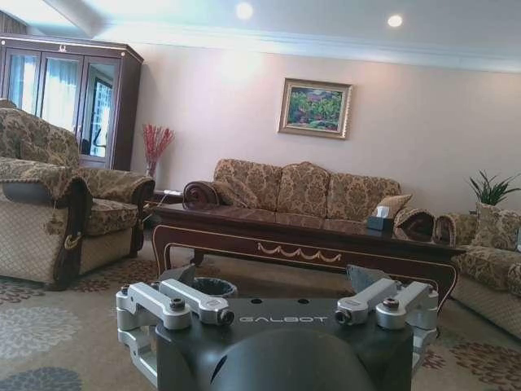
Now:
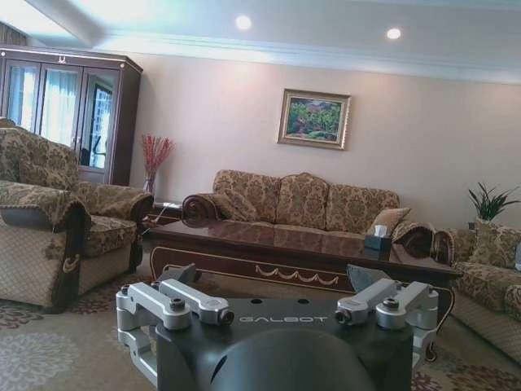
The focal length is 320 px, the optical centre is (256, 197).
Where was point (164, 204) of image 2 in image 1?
[165, 192]
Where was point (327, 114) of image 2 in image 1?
[328, 103]
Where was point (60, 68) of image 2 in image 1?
[61, 56]
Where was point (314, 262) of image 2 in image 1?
[317, 240]
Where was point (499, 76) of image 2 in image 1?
[500, 65]
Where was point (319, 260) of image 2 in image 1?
[322, 237]
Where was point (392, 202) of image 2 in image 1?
[393, 190]
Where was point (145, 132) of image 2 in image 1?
[146, 121]
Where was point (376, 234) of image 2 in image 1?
[378, 215]
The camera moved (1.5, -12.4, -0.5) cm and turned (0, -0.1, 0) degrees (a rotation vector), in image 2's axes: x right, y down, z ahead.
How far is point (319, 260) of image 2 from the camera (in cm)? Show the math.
Same point in image 1: (322, 237)
Lens distortion: small
With the camera's turn undone = (322, 237) rotated by (0, 0.1, 0) degrees = (323, 237)
Shift in y = 237 - 260 = -23 px
Pixels from centre = 237 - 197 = 40 px
Depth = (focal length * move down - pixels from centre * move ahead) / shift = (320 * (-12.4) - 40 * (-0.5)) / (-23) = (-3968 - (-20)) / (-23) = -3948 / (-23) = 171.7 cm
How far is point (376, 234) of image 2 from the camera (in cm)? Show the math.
Same point in image 1: (378, 215)
Lens distortion: small
With the camera's turn undone = (378, 215) rotated by (0, 0.1, 0) degrees = (379, 215)
Shift in y = 215 - 234 = -19 px
Pixels from centre = 215 - 197 = 18 px
Depth = (focal length * move down - pixels from centre * move ahead) / shift = (320 * (-12.4) - 18 * (-0.5)) / (-19) = (-3968 - (-9)) / (-19) = -3959 / (-19) = 208.4 cm
